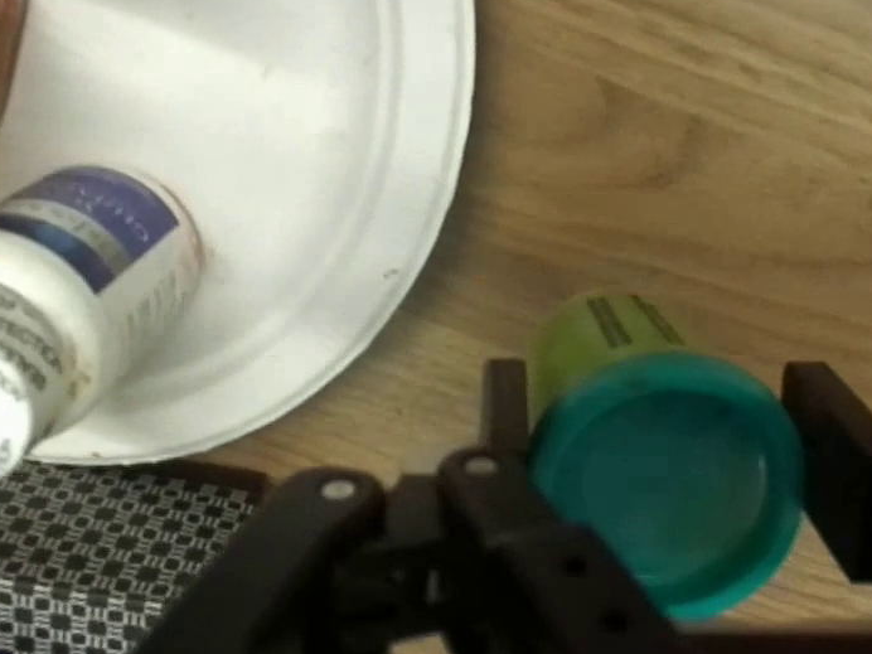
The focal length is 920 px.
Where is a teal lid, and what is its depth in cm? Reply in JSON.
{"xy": [668, 440], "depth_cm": 15.9}
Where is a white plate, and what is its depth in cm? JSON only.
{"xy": [248, 49], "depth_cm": 22.3}
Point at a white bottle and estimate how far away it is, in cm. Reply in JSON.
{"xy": [24, 311], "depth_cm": 17.2}
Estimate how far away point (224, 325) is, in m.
0.243
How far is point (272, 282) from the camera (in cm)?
24.0
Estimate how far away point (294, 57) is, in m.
0.223
